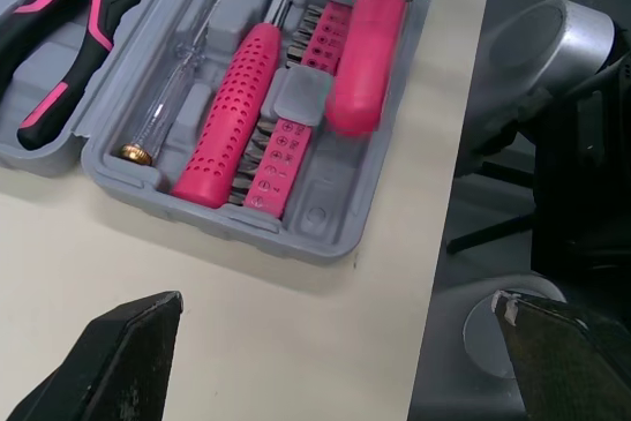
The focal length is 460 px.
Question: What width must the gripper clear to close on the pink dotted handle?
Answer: 2.1 centimetres

